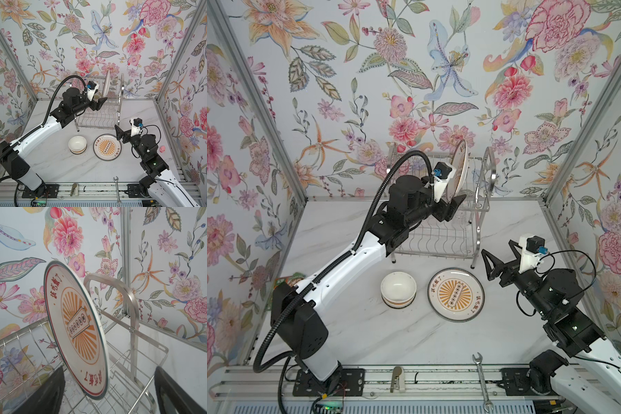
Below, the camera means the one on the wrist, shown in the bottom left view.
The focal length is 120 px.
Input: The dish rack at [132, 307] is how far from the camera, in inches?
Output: about 8.1 in
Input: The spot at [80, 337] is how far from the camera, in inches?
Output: about 7.9 in
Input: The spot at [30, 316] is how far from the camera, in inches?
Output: about 17.1 in
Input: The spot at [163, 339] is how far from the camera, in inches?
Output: about 23.6 in
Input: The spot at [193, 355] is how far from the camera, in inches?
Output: about 20.0 in
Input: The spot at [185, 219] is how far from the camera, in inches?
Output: about 16.5 in
